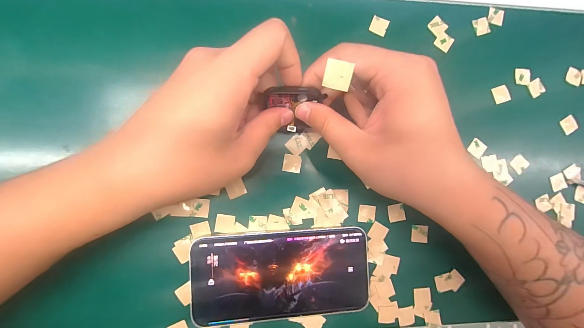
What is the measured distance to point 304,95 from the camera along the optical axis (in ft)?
0.629

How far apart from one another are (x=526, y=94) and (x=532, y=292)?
0.184 metres

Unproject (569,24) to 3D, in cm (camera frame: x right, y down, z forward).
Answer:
(27.7, -13.9, 27.1)

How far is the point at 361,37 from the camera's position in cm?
24.3

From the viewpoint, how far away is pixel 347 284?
227mm

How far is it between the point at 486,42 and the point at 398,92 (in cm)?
18.4

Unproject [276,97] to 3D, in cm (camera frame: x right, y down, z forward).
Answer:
(-1.1, -4.7, 19.2)

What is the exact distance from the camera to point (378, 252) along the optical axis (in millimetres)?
238

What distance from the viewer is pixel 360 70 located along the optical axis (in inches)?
6.31

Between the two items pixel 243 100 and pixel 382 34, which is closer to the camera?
pixel 243 100

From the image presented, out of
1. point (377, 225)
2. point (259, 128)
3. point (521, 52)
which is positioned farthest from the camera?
point (521, 52)

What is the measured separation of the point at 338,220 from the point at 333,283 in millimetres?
52

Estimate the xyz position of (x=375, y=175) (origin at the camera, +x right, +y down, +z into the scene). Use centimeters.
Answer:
(5.2, 0.7, 16.9)

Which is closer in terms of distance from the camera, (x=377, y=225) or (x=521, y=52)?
(x=377, y=225)

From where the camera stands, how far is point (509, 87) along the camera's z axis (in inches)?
10.25

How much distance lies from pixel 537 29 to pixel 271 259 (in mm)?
336

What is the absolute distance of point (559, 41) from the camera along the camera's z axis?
0.895ft

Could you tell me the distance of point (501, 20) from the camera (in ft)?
0.854

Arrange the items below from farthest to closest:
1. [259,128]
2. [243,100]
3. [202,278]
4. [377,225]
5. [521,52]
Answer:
[521,52] > [377,225] > [202,278] > [259,128] > [243,100]

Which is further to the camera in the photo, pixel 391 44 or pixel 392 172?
pixel 391 44

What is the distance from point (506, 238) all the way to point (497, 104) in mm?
150

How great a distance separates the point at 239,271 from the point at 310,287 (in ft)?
0.198

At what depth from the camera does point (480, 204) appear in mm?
164
